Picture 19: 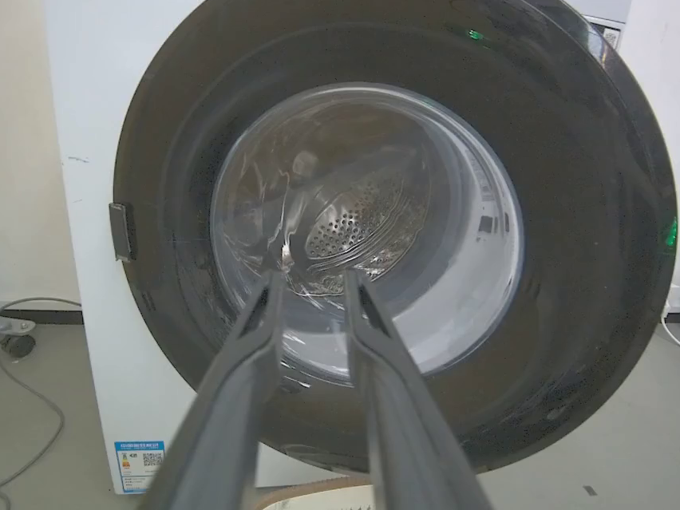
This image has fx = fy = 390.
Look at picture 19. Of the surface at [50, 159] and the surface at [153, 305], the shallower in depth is the surface at [153, 305].
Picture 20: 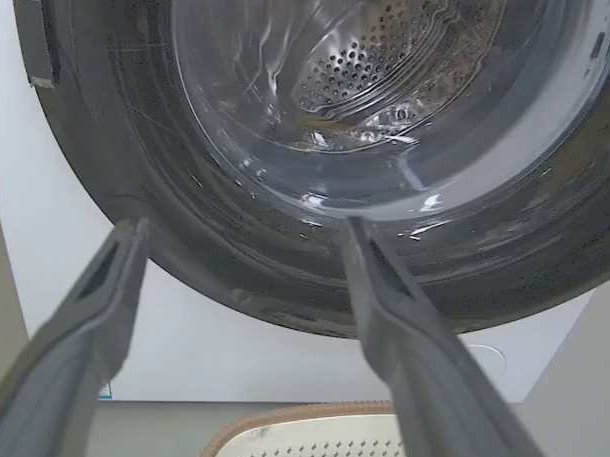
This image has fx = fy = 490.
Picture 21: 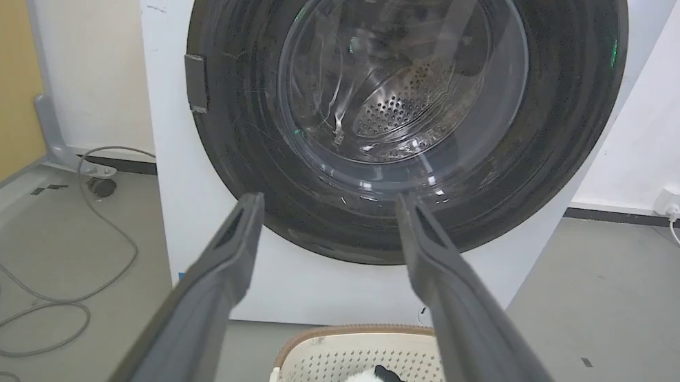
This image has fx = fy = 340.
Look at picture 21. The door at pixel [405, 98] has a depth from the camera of 18.8 inches.
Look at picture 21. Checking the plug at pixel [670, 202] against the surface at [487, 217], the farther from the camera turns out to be the plug at pixel [670, 202].
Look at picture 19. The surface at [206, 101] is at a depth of 14.5 inches.
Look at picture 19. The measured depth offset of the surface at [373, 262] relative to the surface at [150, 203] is 5.7 inches.
